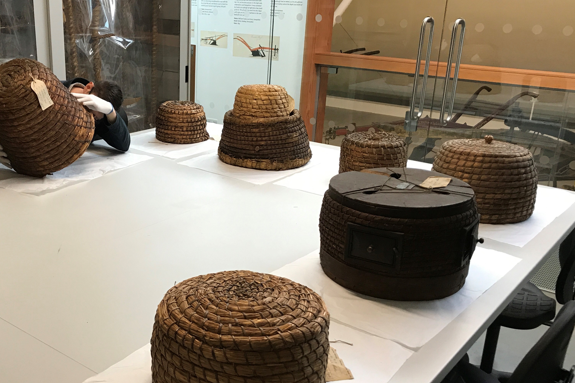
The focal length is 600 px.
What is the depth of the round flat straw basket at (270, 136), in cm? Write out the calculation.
Edge pixels: (218, 147), (310, 147)
Actual size ≈ 34.1 cm
Apparent size = 310 - 218 = 92 px
Distance from the camera = focal length × actual size / apparent size = 600 × 34.1 / 92 = 222.4 cm
